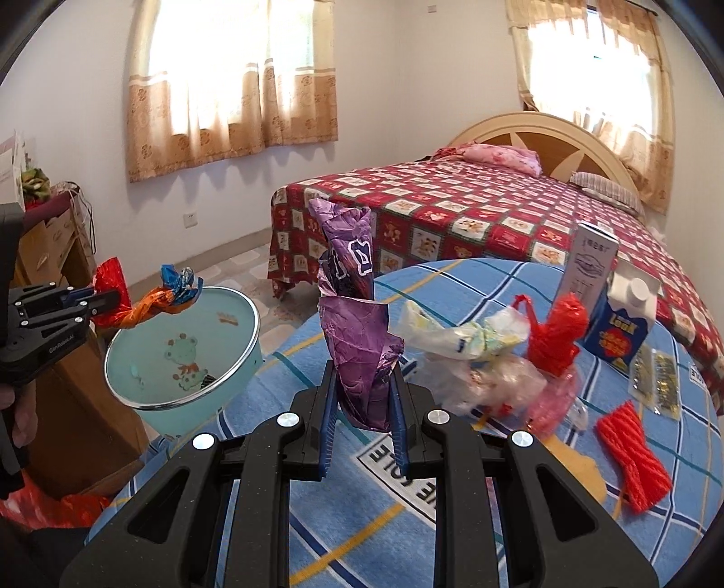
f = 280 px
How far from the purple wrapper at x=362, y=362 is the spot at pixel x=433, y=235?
Answer: 595 mm
Which is the closer of the two, the purple wrapper at x=362, y=362 or the spot at pixel x=169, y=259?
Answer: the purple wrapper at x=362, y=362
Between the spot at pixel x=322, y=453 and the spot at pixel x=221, y=185, which is at greater depth?
Answer: the spot at pixel x=221, y=185
What's the extra depth of the spot at pixel x=358, y=143 beyond the spot at pixel x=433, y=235?
Answer: 1609 mm
what depth is the spot at pixel x=426, y=272 at
Answer: 373 mm
Can you tell how far the spot at pixel x=180, y=160 is from the camera?
Answer: 1225 mm
I want to know how far the spot at pixel x=322, y=453 is from the spot at pixel x=358, y=143.
Answer: 2613 mm
